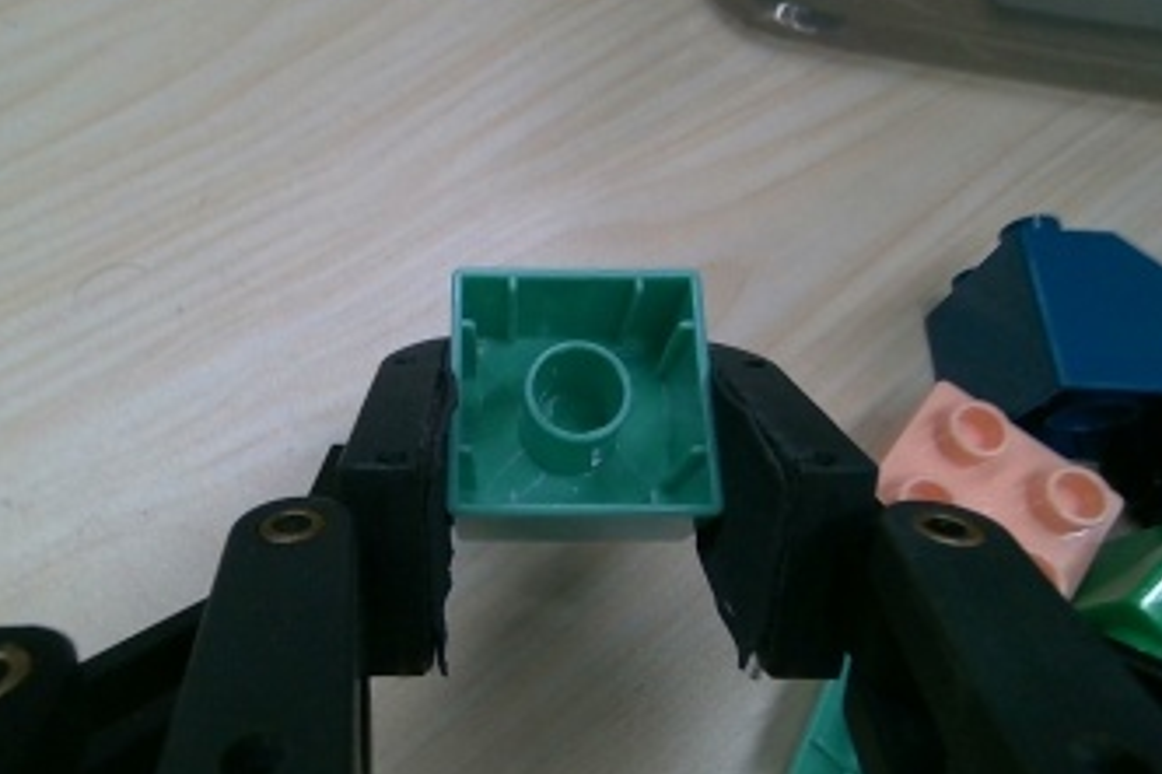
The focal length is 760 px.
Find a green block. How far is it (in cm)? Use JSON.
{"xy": [586, 478], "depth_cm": 10.2}
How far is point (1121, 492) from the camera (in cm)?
13.4
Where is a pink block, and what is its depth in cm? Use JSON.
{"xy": [964, 460], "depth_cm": 11.7}
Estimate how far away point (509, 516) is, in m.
0.088
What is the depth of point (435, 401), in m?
0.090
